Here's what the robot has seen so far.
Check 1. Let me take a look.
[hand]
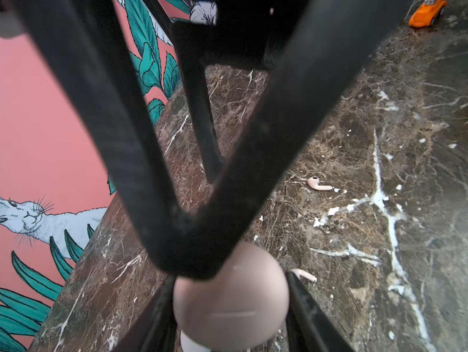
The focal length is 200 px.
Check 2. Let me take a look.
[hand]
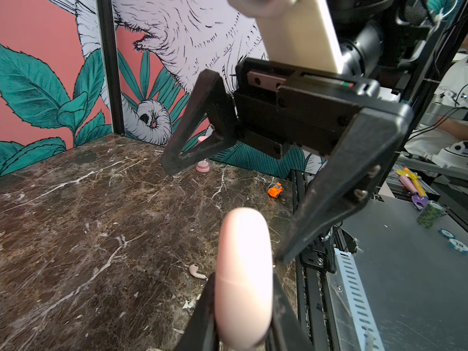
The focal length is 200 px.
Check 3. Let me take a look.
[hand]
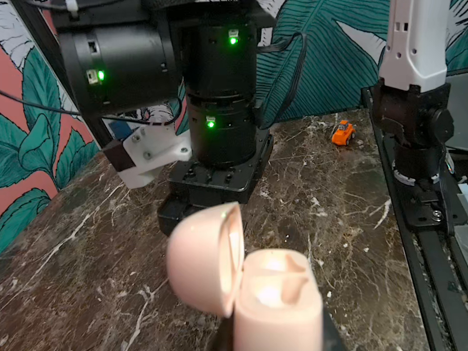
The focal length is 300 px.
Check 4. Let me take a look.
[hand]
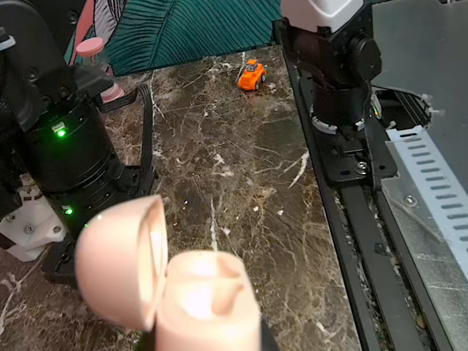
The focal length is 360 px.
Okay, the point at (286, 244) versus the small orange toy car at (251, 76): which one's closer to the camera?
The point at (286, 244).
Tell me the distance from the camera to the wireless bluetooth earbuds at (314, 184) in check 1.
28.5 cm.
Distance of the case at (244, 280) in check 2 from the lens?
6.4 cm.
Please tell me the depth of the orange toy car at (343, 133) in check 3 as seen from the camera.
53.2 cm.
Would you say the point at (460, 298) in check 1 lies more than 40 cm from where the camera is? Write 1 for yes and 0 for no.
0
